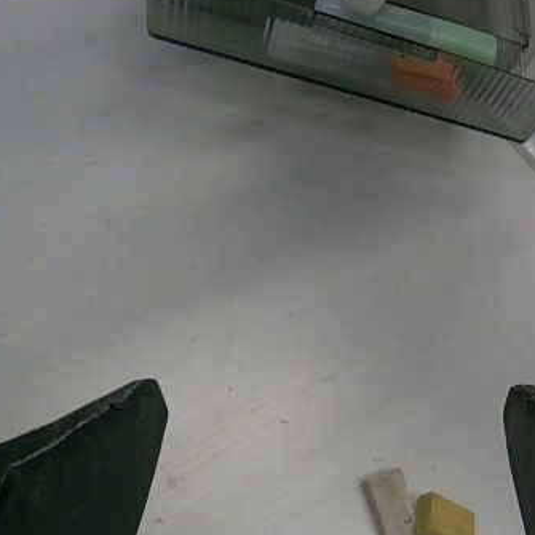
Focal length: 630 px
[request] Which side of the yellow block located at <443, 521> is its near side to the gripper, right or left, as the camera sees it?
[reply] left
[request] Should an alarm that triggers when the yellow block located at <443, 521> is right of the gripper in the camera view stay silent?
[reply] no
